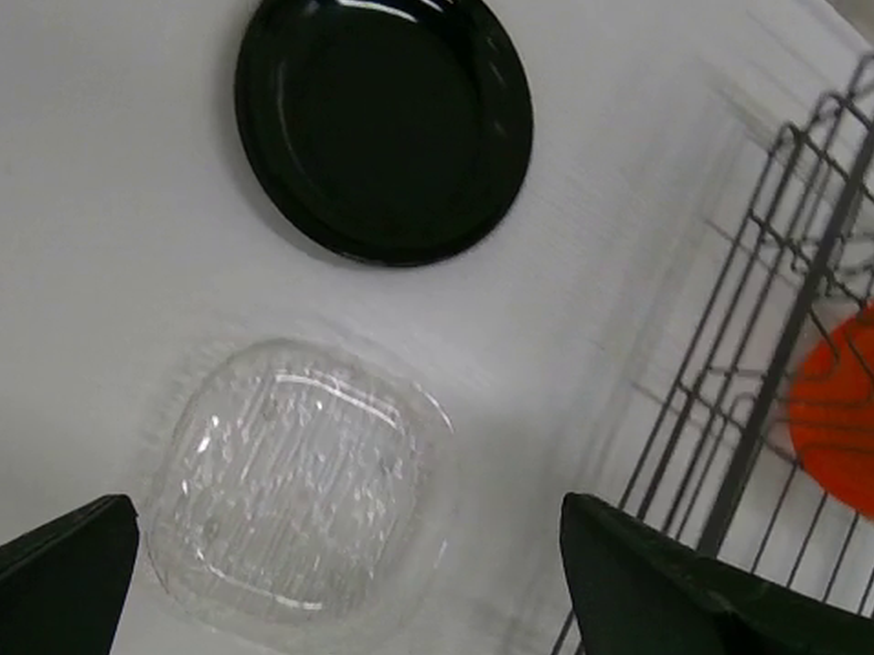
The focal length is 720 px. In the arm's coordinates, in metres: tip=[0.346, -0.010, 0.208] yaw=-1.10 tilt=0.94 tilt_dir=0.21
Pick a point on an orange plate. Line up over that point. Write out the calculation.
Orange plate: pixel (871, 388)
Going straight down, the gripper lands at: (223, 470)
Error right in the image ≈ 0.357 m
Error up in the image ≈ 0.039 m
Image right, in the arm's axes = (cos(yaw), sin(yaw)) = (cos(-1.10), sin(-1.10)) = (0.454, -0.891)
Image up, in the arm's axes = (-sin(yaw), cos(yaw)) = (0.891, 0.454)
Move = error right × image right + error up × image up = 0.357 × (0.454, -0.891) + 0.039 × (0.891, 0.454) = (0.197, -0.300) m
New position = tip + move = (0.346, -0.010) + (0.197, -0.300) = (0.543, -0.310) m
Distance to move = √(0.197² + (-0.300)²) = 0.359 m
Lined up before the move (within 0.02 m)? 0.359 ≥ 0.02, so no
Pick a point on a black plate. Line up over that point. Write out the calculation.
Black plate: pixel (384, 101)
Going straight down, the gripper lands at: (223, 470)
Error right in the image ≈ 0.076 m
Error up in the image ≈ 0.176 m
Image right, in the arm's axes = (cos(yaw), sin(yaw)) = (cos(-1.10), sin(-1.10)) = (0.454, -0.891)
Image up, in the arm's axes = (-sin(yaw), cos(yaw)) = (0.891, 0.454)
Move = error right × image right + error up × image up = 0.076 × (0.454, -0.891) + 0.176 × (0.891, 0.454) = (0.191, 0.012) m
New position = tip + move = (0.346, -0.010) + (0.191, 0.012) = (0.537, 0.002) m
Distance to move = √(0.191² + 0.012²) = 0.191 m
Lined up before the move (within 0.02 m)? 0.191 ≥ 0.02, so no
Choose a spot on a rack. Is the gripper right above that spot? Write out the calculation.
Rack: pixel (843, 205)
Going straight down, the gripper lands at: (223, 470)
Error right in the image ≈ 0.253 m
Error up in the image ≈ 0.113 m
Image right, in the arm's axes = (cos(yaw), sin(yaw)) = (cos(-1.10), sin(-1.10)) = (0.454, -0.891)
Image up, in the arm's axes = (-sin(yaw), cos(yaw)) = (0.891, 0.454)
Move = error right × image right + error up × image up = 0.253 × (0.454, -0.891) + 0.113 × (0.891, 0.454) = (0.216, -0.174) m
New position = tip + move = (0.346, -0.010) + (0.216, -0.174) = (0.562, -0.184) m
Distance to move = √(0.216² + (-0.174)²) = 0.277 m
Lined up (within 0.02 m)? 0.277 ≥ 0.02, so no
